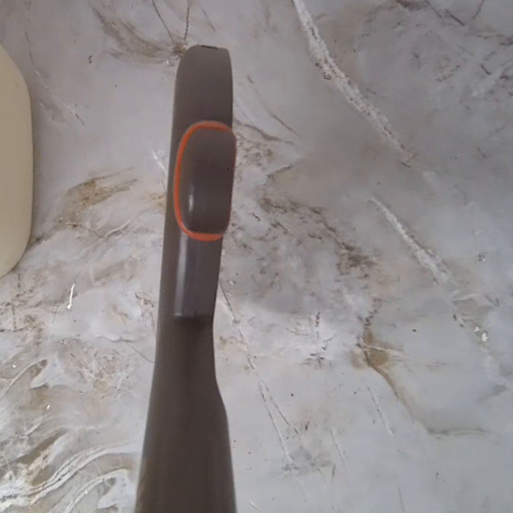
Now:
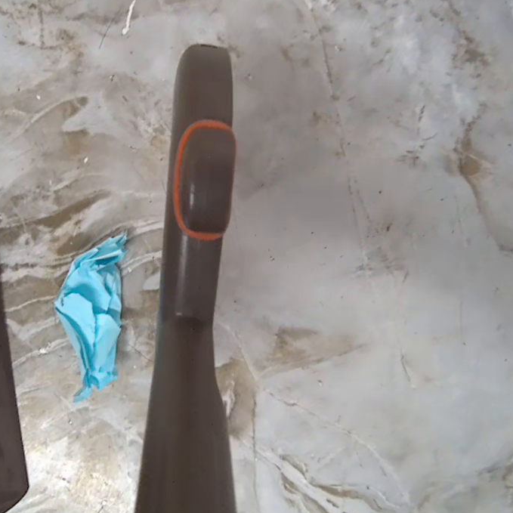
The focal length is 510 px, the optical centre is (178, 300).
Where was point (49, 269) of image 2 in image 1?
[27, 498]
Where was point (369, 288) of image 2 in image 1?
[299, 488]
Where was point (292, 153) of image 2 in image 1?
hidden
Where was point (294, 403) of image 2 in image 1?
out of view
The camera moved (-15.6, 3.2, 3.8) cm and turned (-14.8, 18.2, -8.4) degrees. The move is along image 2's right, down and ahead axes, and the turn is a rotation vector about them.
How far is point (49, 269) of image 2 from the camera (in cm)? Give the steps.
Same point in image 1: (27, 498)
Lens distortion: small, but non-square pixels can throw off triangulation
Depth: about 28.7 cm
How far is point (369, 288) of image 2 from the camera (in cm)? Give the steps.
Same point in image 1: (299, 488)
Lens distortion: small, but non-square pixels can throw off triangulation
Depth: about 30.5 cm
